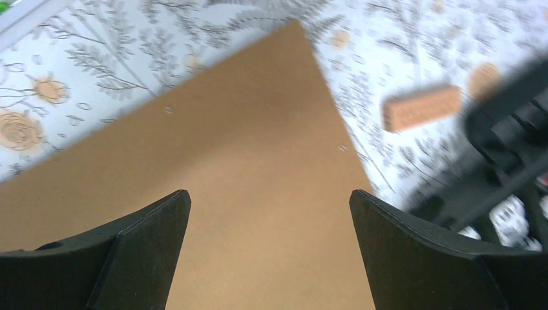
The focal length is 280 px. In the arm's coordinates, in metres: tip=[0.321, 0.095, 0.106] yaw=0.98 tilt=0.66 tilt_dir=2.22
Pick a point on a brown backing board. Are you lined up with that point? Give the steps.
Brown backing board: at (248, 145)
Going straight down, the gripper lands at: (246, 154)
Error right in the image ≈ 0.001 m
Error up in the image ≈ 0.007 m
Image right, in the arm's axes = (cos(yaw), sin(yaw)) = (cos(0.98), sin(0.98)) = (0.557, 0.830)
Image up, in the arm's axes = (-sin(yaw), cos(yaw)) = (-0.830, 0.557)
Move = error right · image right + error up · image up = 0.001 · (0.557, 0.830) + 0.007 · (-0.830, 0.557) = (-0.005, 0.005) m
Goal = tip + move = (0.321, 0.095) + (-0.005, 0.005) = (0.316, 0.100) m
Distance to move = √((-0.005)² + 0.005²) = 0.007 m
Lined up (within 0.02 m)? 0.007 < 0.02, so yes
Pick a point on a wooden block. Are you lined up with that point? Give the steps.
Wooden block: at (410, 112)
Going straight down, the gripper lands at: (246, 154)
Error right in the image ≈ 0.146 m
Error up in the image ≈ 0.033 m
Image right, in the arm's axes = (cos(yaw), sin(yaw)) = (cos(0.98), sin(0.98)) = (0.557, 0.830)
Image up, in the arm's axes = (-sin(yaw), cos(yaw)) = (-0.830, 0.557)
Move = error right · image right + error up · image up = 0.146 · (0.557, 0.830) + 0.033 · (-0.830, 0.557) = (0.054, 0.140) m
Goal = tip + move = (0.321, 0.095) + (0.054, 0.140) = (0.375, 0.235) m
Distance to move = √(0.054² + 0.140²) = 0.150 m
Lined up (within 0.02 m)? 0.150 ≥ 0.02, so no
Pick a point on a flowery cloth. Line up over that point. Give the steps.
Flowery cloth: at (107, 53)
Going straight down, the gripper lands at: (246, 154)
Error right in the image ≈ -0.097 m
Error up in the image ≈ 0.078 m
Image right, in the arm's axes = (cos(yaw), sin(yaw)) = (cos(0.98), sin(0.98)) = (0.557, 0.830)
Image up, in the arm's axes = (-sin(yaw), cos(yaw)) = (-0.830, 0.557)
Move = error right · image right + error up · image up = -0.097 · (0.557, 0.830) + 0.078 · (-0.830, 0.557) = (-0.119, -0.037) m
Goal = tip + move = (0.321, 0.095) + (-0.119, -0.037) = (0.202, 0.058) m
Distance to move = √((-0.119)² + (-0.037)²) = 0.125 m
Lined up already (within 0.02 m)? 0.125 ≥ 0.02, so no
